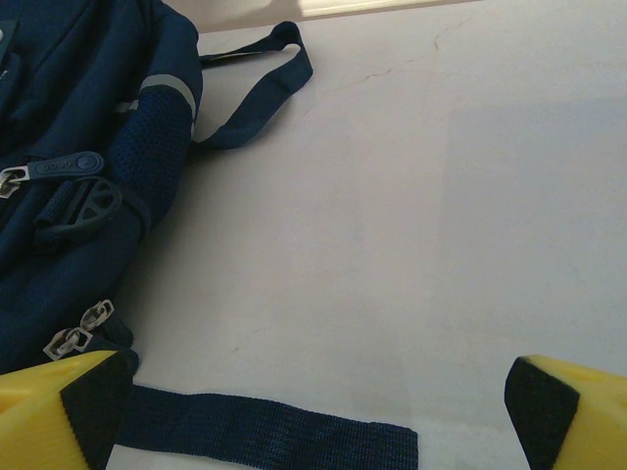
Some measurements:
Would you say the spot at pixel (299, 150) sits under 7.3 inches away from the camera?

no

I want the one farther from the camera, the spot at pixel (362, 422) or the spot at pixel (269, 49).

the spot at pixel (269, 49)

How far from the camera would you say the spot at pixel (17, 328) is? Report lengths in inches. Roughly is fine.

5 inches

I want to know how far the spot at pixel (269, 49) is from the spot at pixel (299, 150). Report lengths in inches. Roughly is fine.

6 inches

